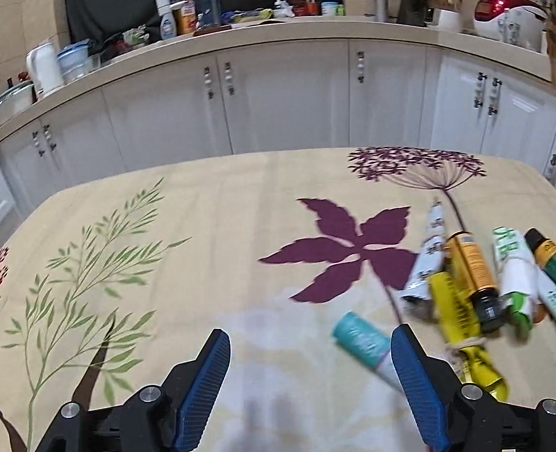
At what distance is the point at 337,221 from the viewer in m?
0.24

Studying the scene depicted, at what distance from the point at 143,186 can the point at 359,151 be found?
0.27 m

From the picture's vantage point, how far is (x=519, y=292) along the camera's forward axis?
0.13 m

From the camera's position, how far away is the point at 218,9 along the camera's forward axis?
3.728ft

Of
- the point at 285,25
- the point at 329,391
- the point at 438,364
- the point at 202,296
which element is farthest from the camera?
the point at 285,25

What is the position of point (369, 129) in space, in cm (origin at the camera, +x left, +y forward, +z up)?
(-34.0, 106.2, 37.5)

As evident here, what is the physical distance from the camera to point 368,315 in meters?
0.17

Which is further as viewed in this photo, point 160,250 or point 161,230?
point 161,230

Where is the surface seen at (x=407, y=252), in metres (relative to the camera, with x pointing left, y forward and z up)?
(-0.094, 0.203, -0.018)

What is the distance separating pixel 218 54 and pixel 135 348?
0.95m

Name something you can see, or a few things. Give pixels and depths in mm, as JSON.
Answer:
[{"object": "green-white pack", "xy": [517, 273], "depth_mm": 141}, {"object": "floral tablecloth", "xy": [257, 205], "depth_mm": 271}, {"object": "orange bottle", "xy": [474, 273], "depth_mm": 153}, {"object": "yellow wrapper", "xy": [457, 312], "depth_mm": 136}, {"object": "teal tube", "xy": [362, 338], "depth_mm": 140}]

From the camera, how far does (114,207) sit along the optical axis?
12.55 inches

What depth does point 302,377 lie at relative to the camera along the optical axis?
5.55 inches

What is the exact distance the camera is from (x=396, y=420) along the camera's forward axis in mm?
114

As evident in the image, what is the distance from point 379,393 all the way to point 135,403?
11.6 cm

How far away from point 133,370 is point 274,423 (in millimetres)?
93

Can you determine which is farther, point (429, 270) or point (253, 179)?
point (253, 179)

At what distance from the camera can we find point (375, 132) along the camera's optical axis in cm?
106.9
